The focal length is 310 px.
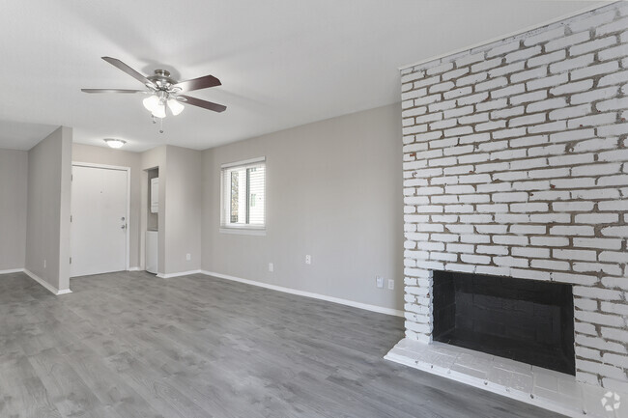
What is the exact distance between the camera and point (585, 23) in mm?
2049

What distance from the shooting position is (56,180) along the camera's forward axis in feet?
15.0

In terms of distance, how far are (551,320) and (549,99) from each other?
5.36 ft

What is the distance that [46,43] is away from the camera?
2.35 metres

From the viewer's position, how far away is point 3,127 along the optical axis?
15.1ft

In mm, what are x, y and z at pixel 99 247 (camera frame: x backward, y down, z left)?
(-5875, 744, 4136)

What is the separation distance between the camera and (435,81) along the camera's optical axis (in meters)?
2.66

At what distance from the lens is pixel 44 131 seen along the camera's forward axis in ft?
15.8

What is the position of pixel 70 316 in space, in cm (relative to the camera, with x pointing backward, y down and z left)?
(-346, 122, 277)

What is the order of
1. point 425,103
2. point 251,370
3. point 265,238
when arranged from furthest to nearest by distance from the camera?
1. point 265,238
2. point 425,103
3. point 251,370

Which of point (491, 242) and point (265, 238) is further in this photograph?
point (265, 238)

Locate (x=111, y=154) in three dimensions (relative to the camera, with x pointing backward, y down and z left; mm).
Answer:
(-6027, -1068, 3995)

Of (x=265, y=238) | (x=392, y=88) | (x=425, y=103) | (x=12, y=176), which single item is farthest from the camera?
(x=12, y=176)

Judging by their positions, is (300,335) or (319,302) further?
(319,302)

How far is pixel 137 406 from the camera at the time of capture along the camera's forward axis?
6.02ft

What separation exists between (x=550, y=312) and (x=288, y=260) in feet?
10.3

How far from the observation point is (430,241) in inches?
103

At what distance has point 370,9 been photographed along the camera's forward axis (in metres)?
2.02

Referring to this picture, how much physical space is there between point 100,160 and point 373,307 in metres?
5.71

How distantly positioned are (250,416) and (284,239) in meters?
2.97

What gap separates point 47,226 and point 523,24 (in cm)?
652

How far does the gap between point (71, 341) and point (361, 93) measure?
373 cm

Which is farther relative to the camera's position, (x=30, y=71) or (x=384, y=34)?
(x=30, y=71)
